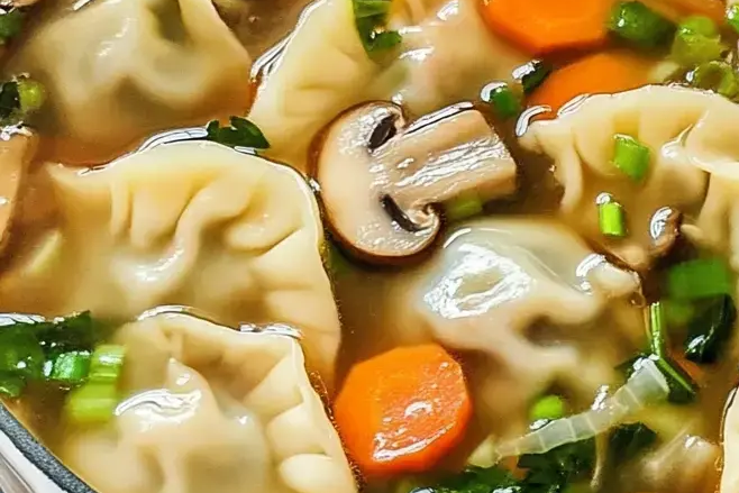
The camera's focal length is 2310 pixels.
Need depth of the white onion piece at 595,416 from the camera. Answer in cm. 49.5 centimeters
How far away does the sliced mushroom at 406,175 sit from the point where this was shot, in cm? 51.6 centimeters
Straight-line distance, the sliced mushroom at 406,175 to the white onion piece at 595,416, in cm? 6.9 centimeters
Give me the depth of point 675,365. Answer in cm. 49.8 centimeters
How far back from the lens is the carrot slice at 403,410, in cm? 49.1 centimeters
